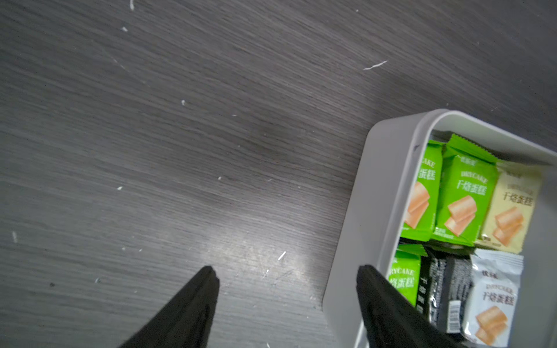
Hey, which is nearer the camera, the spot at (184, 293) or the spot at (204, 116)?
spot at (184, 293)
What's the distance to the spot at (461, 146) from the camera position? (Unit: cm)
15.4
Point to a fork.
not in the image
